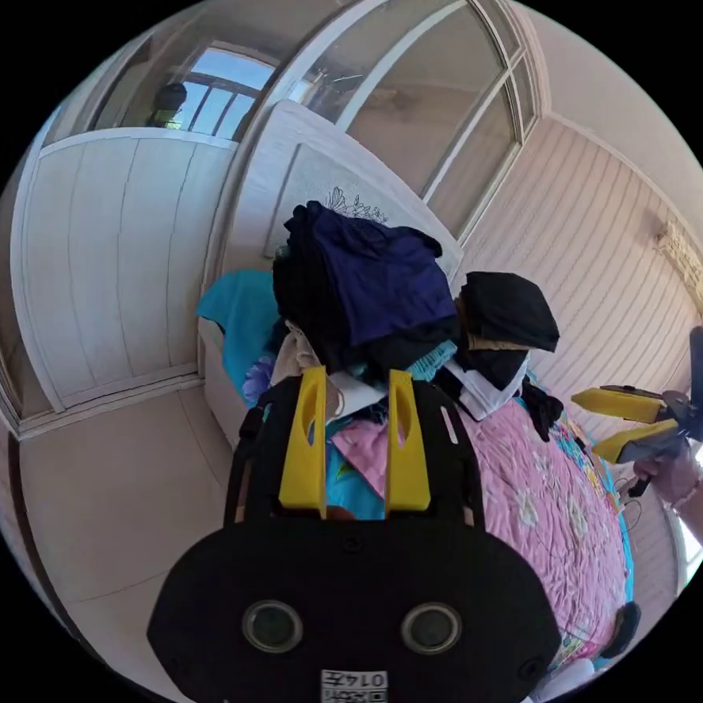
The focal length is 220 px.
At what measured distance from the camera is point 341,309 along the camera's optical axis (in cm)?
22.9

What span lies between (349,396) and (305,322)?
101 mm

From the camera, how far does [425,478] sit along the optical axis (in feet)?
0.21

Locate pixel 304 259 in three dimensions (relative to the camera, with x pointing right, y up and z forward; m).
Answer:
(-0.055, 0.107, 0.246)

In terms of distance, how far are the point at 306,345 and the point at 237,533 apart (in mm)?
223

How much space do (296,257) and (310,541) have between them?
272mm

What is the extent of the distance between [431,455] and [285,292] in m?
0.25

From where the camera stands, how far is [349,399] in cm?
26.5

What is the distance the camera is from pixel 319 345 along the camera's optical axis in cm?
24.5

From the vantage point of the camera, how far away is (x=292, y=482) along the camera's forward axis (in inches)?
2.47

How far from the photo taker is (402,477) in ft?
0.21

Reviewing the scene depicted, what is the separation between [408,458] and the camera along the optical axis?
70 mm

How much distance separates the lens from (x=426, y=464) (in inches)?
2.66

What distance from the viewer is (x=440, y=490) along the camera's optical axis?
59 mm

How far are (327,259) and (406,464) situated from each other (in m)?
0.22

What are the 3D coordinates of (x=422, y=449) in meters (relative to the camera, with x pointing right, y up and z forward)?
(0.025, -0.035, 0.072)

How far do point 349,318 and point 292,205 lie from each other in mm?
449

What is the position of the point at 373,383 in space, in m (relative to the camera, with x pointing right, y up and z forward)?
(0.030, -0.043, 0.301)
